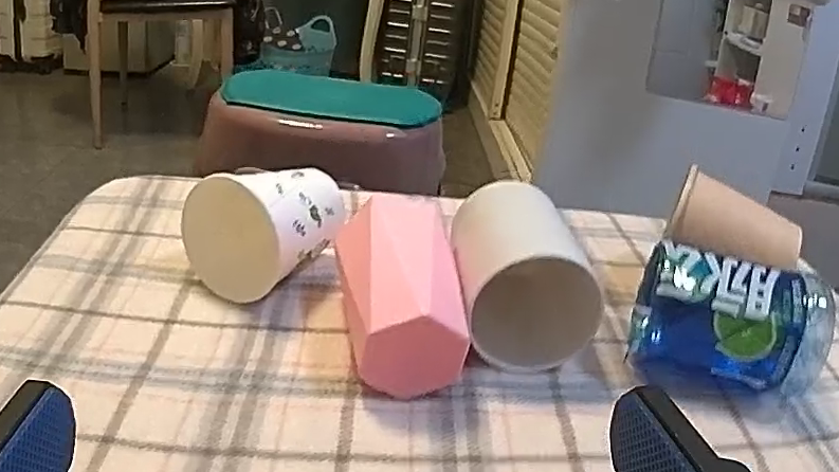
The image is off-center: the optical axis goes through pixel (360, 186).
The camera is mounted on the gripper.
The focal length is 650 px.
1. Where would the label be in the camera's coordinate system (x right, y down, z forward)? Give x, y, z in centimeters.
(19.6, 5.9, 28.1)
